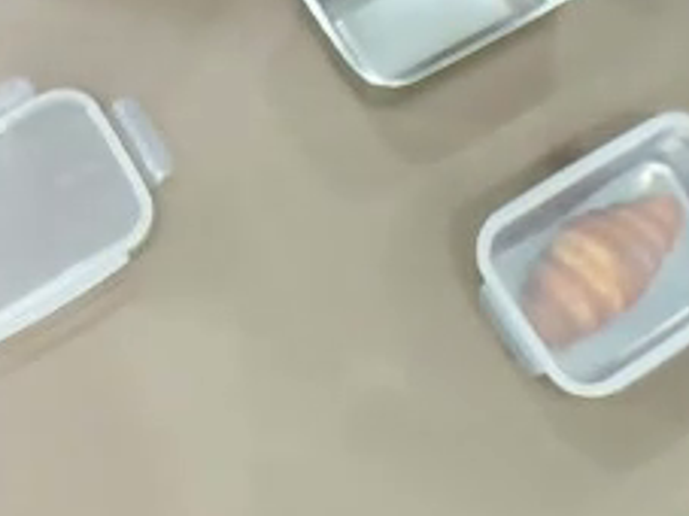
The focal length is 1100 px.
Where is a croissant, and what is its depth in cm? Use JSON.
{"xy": [599, 265], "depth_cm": 69.3}
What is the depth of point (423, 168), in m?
0.75
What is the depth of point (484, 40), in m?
0.71
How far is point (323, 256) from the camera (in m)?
0.72
